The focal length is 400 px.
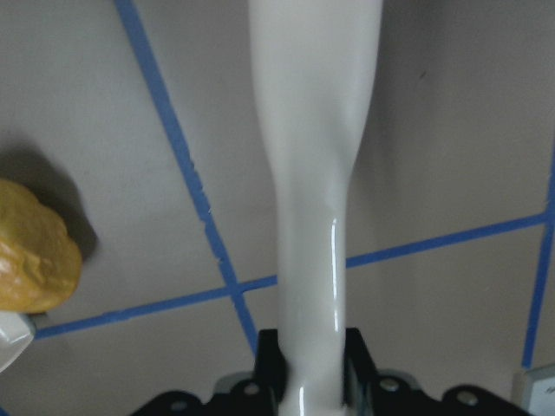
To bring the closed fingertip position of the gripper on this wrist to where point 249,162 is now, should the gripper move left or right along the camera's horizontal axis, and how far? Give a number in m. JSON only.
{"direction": "left", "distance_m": 0.032}

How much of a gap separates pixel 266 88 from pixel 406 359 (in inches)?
13.05

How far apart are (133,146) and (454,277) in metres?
0.264

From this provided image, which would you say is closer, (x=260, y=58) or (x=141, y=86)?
(x=260, y=58)

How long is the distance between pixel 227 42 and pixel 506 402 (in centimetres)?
20.5

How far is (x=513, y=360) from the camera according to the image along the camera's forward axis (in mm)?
393

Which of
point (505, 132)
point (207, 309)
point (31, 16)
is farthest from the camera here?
point (207, 309)

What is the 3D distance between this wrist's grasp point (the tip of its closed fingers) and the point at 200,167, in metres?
0.144

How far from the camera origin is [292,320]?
135 millimetres

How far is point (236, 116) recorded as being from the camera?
243 mm

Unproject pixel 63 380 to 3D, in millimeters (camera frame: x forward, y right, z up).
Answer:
(346, -190, -152)

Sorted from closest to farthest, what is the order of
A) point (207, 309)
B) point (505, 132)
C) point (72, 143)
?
point (72, 143), point (505, 132), point (207, 309)

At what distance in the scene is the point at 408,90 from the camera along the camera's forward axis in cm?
24.5

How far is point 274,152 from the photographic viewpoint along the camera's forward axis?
130 millimetres

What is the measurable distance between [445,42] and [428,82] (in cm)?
2.4

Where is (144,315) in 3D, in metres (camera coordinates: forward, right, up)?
(0.317, -0.110, -0.088)

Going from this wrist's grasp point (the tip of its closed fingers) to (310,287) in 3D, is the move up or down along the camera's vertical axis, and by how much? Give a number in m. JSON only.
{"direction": "up", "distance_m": 0.033}

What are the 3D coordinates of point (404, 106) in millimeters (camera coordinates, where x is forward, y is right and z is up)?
(250, 76, 62)

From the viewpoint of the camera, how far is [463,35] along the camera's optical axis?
0.762 ft

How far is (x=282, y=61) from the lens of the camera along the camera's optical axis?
121 millimetres

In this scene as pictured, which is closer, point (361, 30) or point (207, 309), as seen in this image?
point (361, 30)

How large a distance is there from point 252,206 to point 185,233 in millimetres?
52

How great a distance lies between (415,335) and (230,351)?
0.166 m

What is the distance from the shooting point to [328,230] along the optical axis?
131mm

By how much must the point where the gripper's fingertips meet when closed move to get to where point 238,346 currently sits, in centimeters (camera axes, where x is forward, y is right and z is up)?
(18.5, -4.9, -6.1)

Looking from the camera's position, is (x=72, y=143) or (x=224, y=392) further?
(x=72, y=143)

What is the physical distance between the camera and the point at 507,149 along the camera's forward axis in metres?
0.272
